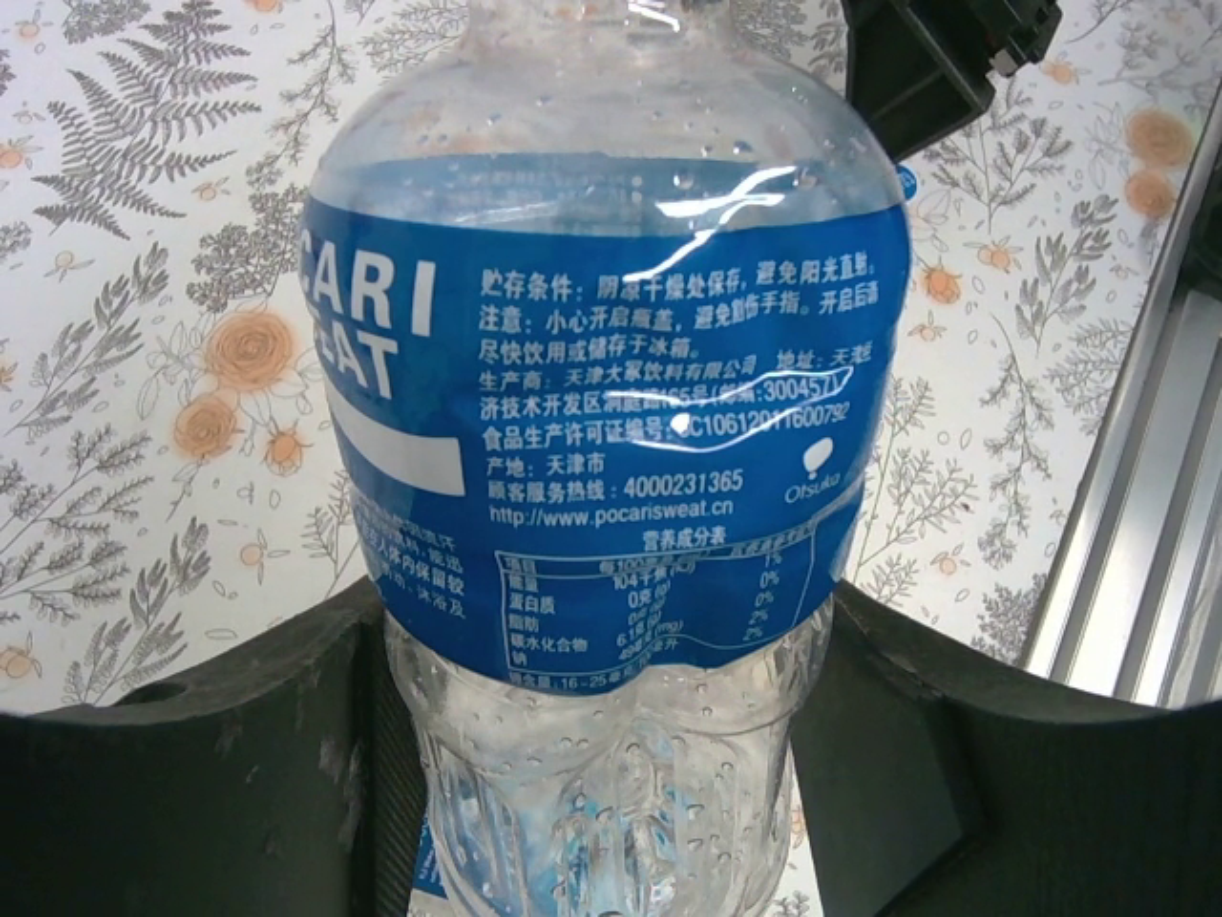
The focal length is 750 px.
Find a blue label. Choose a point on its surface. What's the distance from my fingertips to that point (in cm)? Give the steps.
Where the fingertips would meet: pixel (610, 554), depth ~ 14.9 cm
Blue label: pixel (604, 434), depth ~ 6.1 cm
Forward = object depth - fingertip depth = 6.1 - 14.9 = -8.8 cm
Right of the fingertips ~ -0.1 cm
Down from the fingertips ~ -2.1 cm
Distance = sqrt(forward**2 + right**2 + down**2) = sqrt((-8.8)**2 + (-0.1)**2 + (-2.1)**2) = 9.0 cm
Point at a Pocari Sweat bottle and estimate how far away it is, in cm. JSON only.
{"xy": [604, 243], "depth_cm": 5.6}
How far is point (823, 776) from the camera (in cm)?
10.8
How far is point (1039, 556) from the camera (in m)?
0.35
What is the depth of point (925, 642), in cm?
9.1
